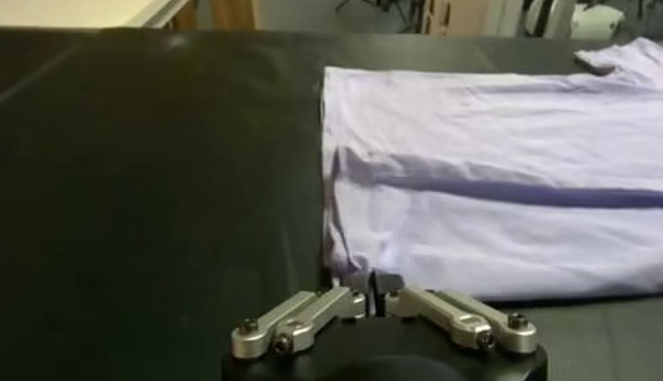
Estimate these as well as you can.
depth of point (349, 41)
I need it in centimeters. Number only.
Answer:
48.1
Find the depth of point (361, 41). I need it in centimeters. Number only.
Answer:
48.0
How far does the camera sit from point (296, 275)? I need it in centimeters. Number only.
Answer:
27.3
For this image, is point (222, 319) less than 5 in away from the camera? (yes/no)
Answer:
no
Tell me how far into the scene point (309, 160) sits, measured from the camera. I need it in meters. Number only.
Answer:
0.334
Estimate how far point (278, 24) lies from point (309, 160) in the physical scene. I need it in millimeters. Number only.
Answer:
2326
